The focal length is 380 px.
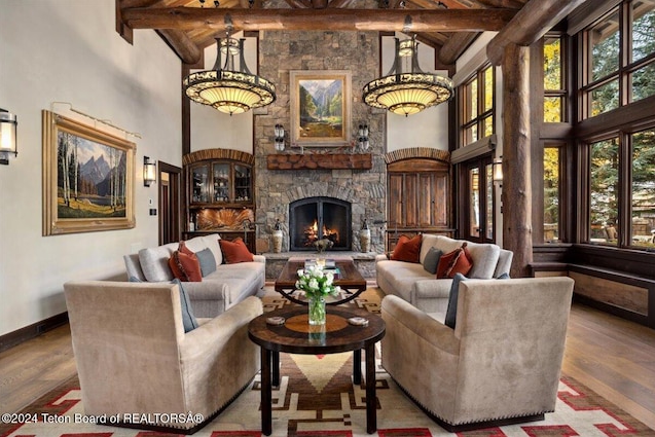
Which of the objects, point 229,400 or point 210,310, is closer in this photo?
point 229,400

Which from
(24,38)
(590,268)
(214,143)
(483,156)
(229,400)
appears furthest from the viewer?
(214,143)

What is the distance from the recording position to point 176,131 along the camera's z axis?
7.88 metres

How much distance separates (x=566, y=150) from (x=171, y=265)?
5716 mm

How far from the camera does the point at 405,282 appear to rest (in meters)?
4.39

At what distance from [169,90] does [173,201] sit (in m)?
2.23

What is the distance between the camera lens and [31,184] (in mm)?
3921

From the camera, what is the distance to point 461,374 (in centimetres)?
210

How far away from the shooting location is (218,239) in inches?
238

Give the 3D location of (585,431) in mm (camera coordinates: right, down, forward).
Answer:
(1509, 1244, 2215)

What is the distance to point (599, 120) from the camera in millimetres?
5108

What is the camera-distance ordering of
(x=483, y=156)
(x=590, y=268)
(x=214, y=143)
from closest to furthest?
(x=590, y=268)
(x=483, y=156)
(x=214, y=143)

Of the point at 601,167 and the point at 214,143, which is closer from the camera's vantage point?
the point at 601,167

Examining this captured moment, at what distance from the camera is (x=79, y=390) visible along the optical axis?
276 cm

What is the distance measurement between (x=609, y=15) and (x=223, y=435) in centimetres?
651

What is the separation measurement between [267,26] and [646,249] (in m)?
5.85

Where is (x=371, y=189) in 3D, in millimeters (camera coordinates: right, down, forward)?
(942, -613, 8069)

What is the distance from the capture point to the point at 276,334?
91.1 inches

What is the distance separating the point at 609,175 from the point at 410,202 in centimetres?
382

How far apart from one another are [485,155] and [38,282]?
273 inches

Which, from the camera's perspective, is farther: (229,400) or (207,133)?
(207,133)

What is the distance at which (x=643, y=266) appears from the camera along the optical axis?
4.44m

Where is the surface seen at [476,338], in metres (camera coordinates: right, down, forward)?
(0.82, 0.66, 2.08)
